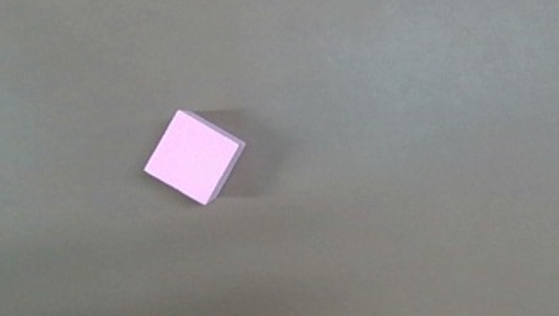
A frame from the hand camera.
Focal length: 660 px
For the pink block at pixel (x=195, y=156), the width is 6.3 cm.
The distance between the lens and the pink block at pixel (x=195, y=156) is 55.6 cm.
